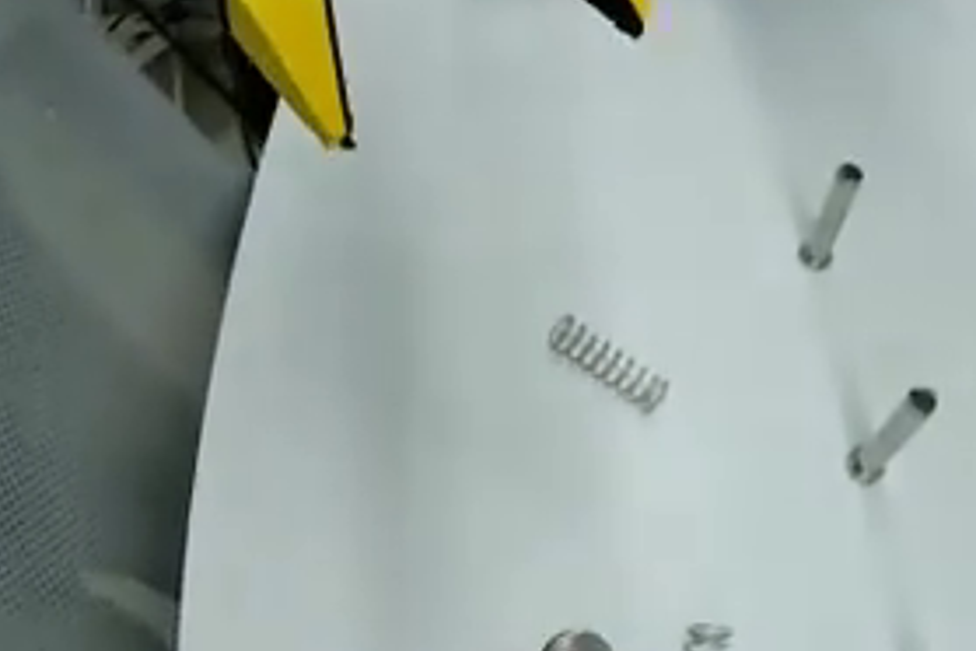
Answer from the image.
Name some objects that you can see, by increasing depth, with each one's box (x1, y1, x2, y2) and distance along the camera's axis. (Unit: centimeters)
- metal bolt: [847, 388, 938, 486]; 26.4 cm
- metal bolt: [798, 161, 864, 270]; 31.9 cm

